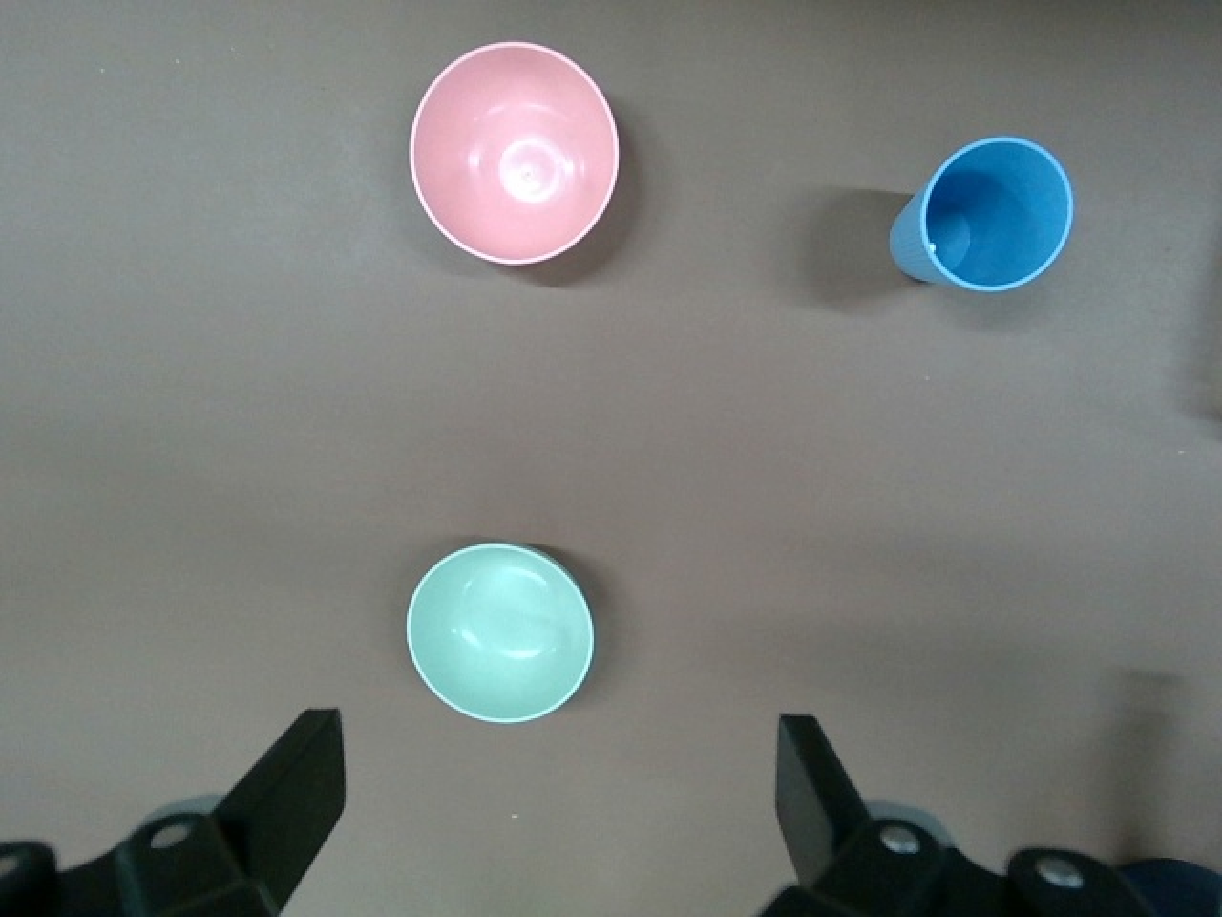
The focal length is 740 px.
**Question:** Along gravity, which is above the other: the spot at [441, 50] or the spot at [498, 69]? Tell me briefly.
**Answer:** The one that's higher is the spot at [498, 69].

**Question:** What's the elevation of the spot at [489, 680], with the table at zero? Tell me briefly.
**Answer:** The spot at [489, 680] is 20 mm above the table.

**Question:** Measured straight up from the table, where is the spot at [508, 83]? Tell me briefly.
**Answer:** The spot at [508, 83] is 27 mm above the table.

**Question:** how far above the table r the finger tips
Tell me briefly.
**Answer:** The fingertips are 391 mm off the table.

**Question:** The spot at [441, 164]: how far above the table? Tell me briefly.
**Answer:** The spot at [441, 164] is 31 mm above the table.

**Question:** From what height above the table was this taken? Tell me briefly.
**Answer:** The camera is 541 mm above the table.

